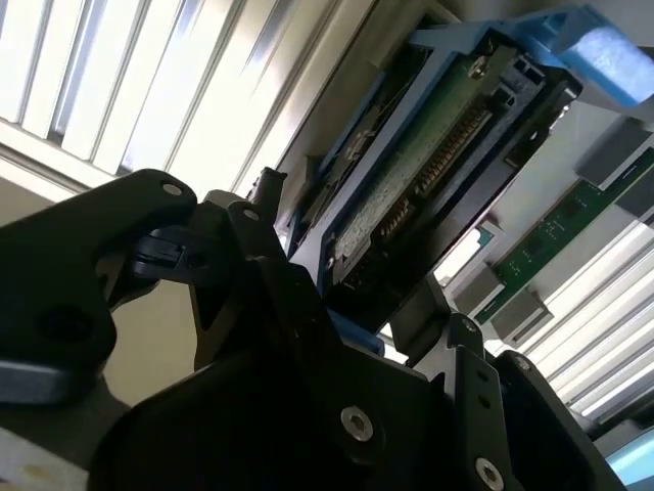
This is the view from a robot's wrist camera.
**Looking at this photo, what's the depth of the spot at <66, 394>?**
5.7 cm or so.

**Check if the spot at <393, 390> is closer to camera than the spot at <579, 206>.**
Yes

**How far would I have to move to get from the spot at <632, 375> to the spot at <66, 394> in a straight line?**
41.1 cm or so.

**Let me check the distance from the spot at <452, 406> to the spot at <393, 390>.**
roughly 1.2 cm

**Which one is closer to the lens, the spot at <452, 406> or the spot at <616, 205>, in this image?**
The spot at <452, 406> is the nearer one.

**Depth estimate for the spot at <632, 375>, please.**
33.3 cm, roughly.

